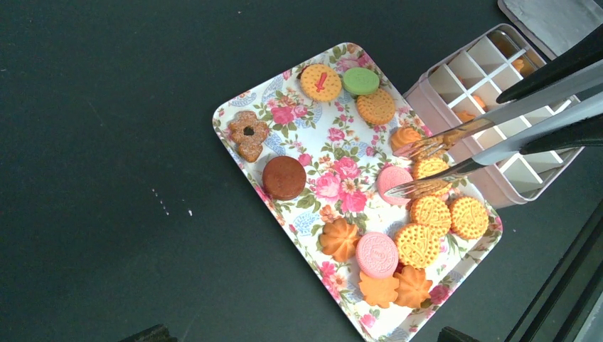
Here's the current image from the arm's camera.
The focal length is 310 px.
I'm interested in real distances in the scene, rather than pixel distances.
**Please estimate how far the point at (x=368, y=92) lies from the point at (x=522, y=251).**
They're about 26.4 cm apart.

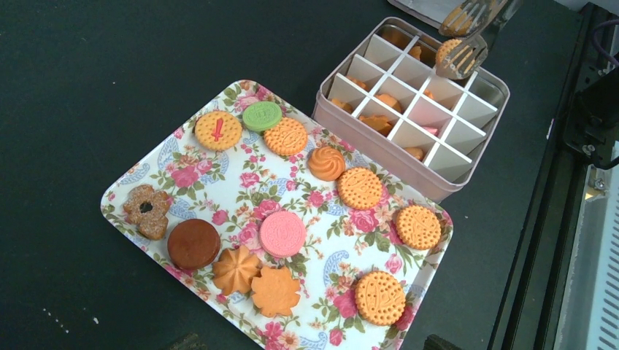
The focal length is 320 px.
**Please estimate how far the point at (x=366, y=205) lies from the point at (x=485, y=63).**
They're about 33.3 cm apart.

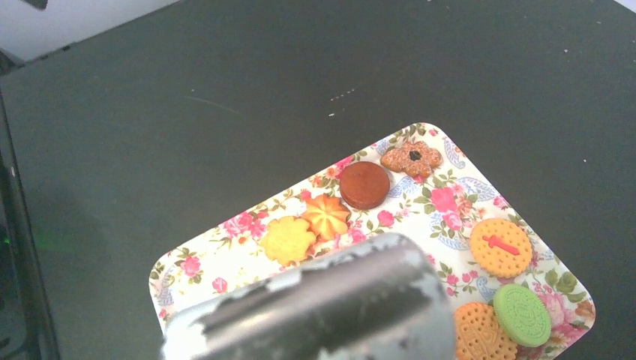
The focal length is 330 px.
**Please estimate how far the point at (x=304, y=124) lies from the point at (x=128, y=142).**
They're about 18.7 cm apart.

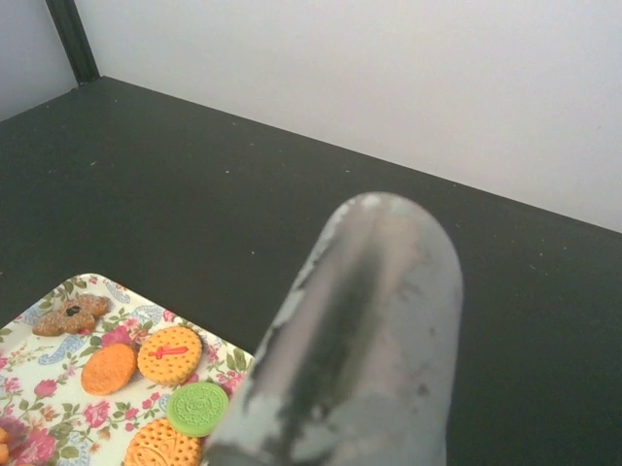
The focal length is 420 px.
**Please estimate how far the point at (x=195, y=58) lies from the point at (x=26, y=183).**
They're about 29.5 cm apart.

